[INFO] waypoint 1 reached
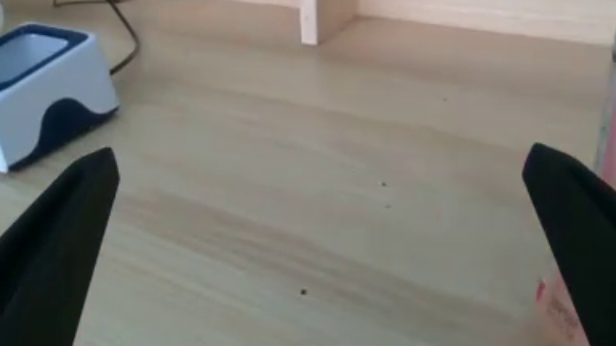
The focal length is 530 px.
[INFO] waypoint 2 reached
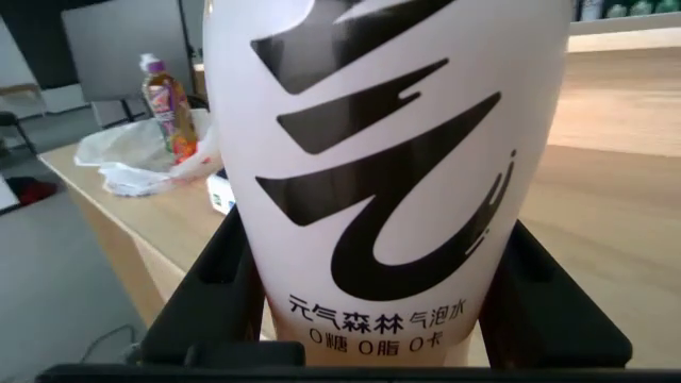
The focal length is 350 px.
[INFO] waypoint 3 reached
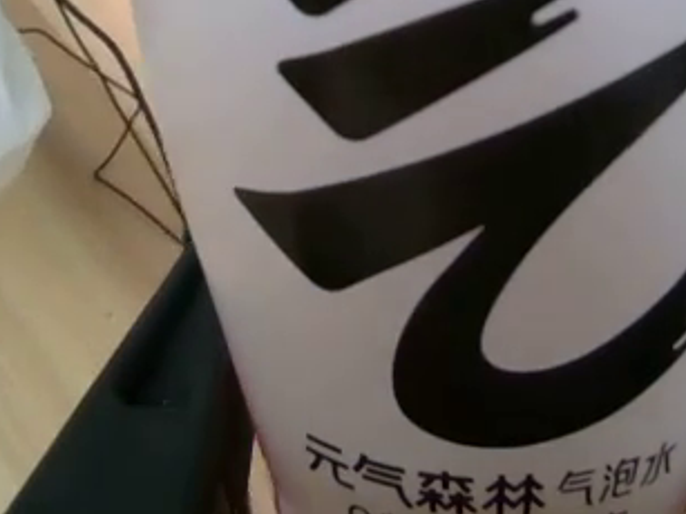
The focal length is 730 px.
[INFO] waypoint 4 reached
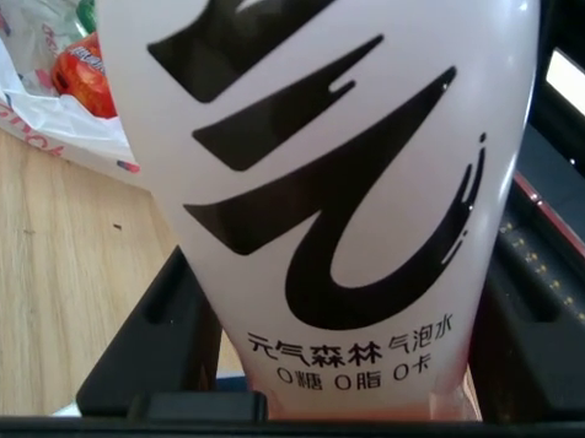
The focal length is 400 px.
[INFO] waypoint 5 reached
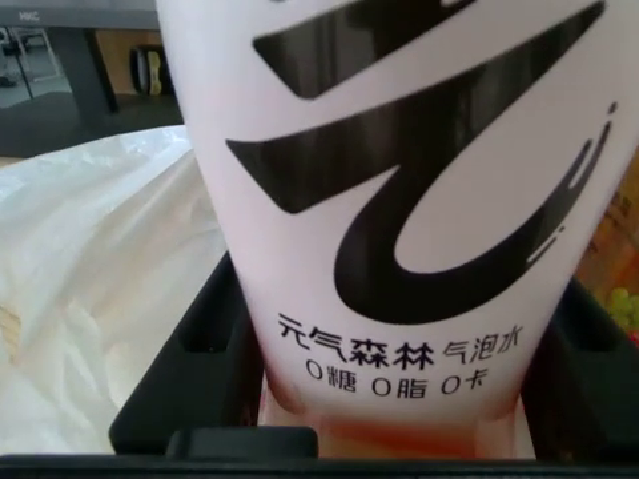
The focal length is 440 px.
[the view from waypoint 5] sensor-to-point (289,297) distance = 6.7 centimeters
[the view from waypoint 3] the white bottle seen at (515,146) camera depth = 5.5 centimeters
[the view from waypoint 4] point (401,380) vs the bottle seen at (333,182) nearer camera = The bottle seen at (333,182)
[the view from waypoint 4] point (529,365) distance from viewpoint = 6.8 centimeters
